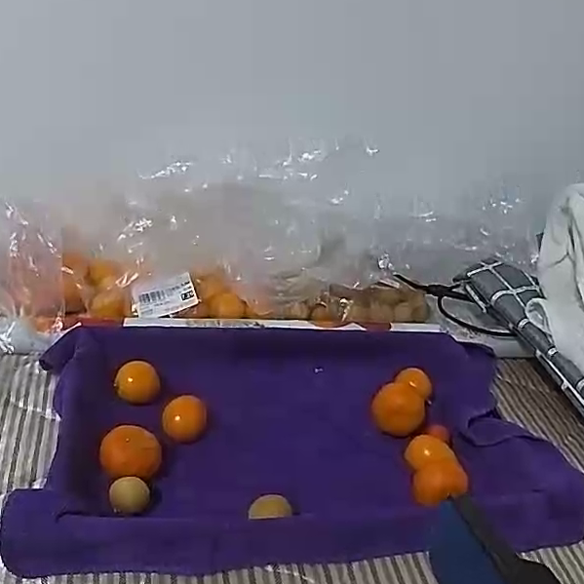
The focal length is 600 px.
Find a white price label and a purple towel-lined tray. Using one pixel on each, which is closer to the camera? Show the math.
White price label: at (163, 297), depth ≈ 55.6 cm
Purple towel-lined tray: at (288, 399), depth ≈ 48.4 cm
Depths: 48.4 < 55.6
Closer to the camera: purple towel-lined tray
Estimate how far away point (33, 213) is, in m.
0.558
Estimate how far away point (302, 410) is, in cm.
47.3
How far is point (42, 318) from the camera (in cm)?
50.2
